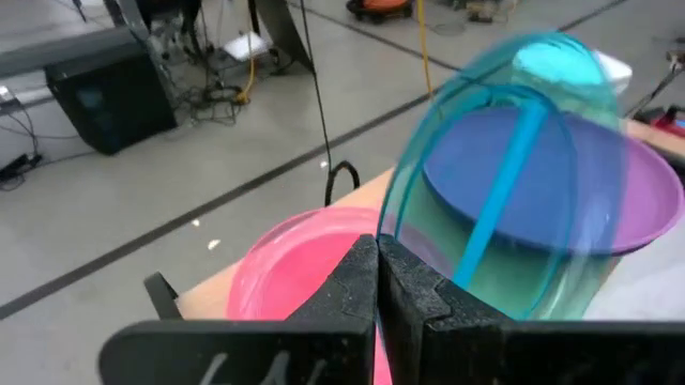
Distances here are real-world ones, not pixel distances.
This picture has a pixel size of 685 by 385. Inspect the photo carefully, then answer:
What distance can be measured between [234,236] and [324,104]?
3.905 feet

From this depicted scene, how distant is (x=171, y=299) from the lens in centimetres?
22.7

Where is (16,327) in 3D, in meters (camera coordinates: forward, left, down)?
(1.287, 1.231, 0.493)

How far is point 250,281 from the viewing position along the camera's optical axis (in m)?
0.253

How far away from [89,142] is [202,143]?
2.019 feet

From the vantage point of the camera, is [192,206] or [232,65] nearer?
[192,206]

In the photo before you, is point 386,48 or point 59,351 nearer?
point 59,351

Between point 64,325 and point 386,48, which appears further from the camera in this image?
point 386,48

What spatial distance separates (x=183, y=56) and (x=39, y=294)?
192.5 centimetres

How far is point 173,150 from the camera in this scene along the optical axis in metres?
2.051

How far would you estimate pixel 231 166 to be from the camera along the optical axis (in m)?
1.939

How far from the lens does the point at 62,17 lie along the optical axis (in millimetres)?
2068

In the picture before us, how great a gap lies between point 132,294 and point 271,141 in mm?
1094

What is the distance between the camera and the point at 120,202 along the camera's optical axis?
1748mm

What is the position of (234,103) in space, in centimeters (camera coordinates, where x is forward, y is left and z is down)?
(239.6, 76.6, -64.4)

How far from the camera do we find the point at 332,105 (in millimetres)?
2357

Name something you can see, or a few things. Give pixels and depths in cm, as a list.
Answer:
- pink plate (305,268): 26.4 cm

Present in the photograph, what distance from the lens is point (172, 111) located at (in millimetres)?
2115
